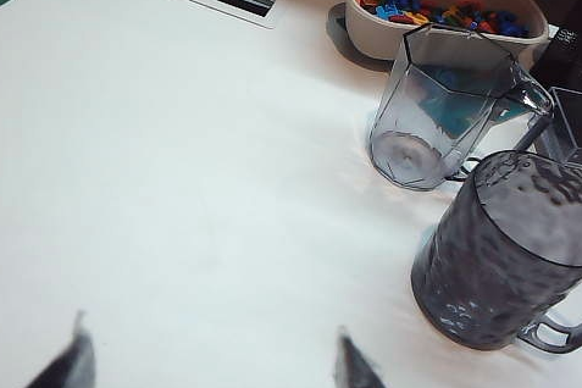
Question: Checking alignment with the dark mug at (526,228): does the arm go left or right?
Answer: right

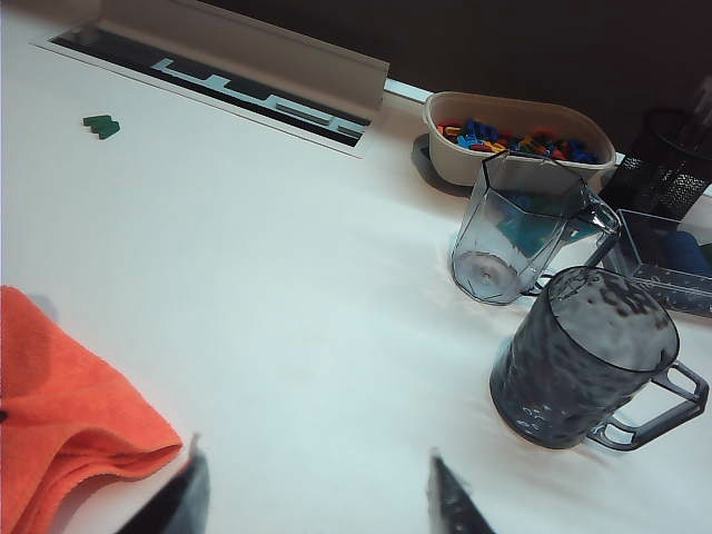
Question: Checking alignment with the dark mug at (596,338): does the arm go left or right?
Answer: right

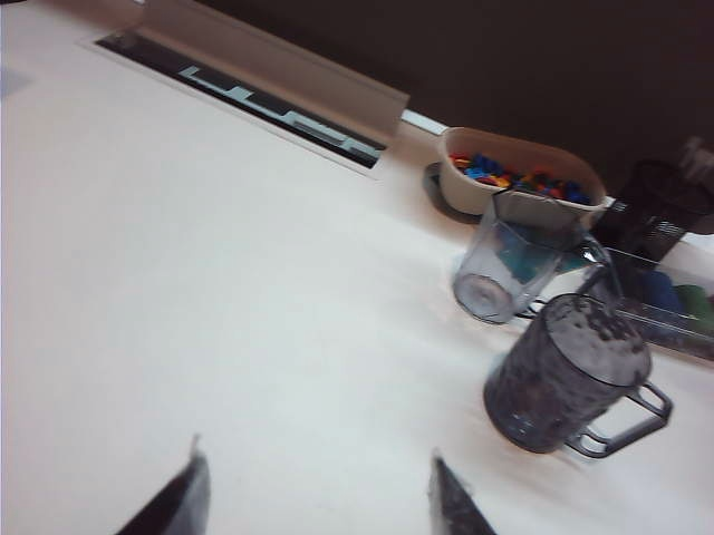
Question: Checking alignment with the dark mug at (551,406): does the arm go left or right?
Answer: right

